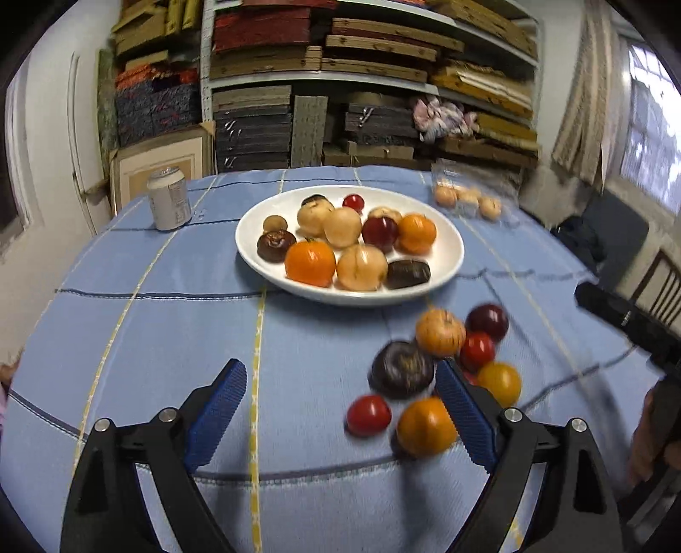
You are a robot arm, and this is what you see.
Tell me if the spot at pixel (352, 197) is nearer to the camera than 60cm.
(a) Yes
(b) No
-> (a) Yes
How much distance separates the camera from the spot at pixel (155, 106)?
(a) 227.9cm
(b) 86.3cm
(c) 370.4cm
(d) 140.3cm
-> (b) 86.3cm
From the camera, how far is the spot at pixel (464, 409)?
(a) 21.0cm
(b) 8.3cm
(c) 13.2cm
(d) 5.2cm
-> (b) 8.3cm
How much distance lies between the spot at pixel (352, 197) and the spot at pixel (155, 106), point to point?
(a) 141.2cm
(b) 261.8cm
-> (a) 141.2cm
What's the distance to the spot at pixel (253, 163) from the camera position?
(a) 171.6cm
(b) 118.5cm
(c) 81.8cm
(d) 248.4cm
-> (b) 118.5cm
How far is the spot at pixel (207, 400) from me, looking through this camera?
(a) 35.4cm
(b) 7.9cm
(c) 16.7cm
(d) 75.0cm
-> (b) 7.9cm
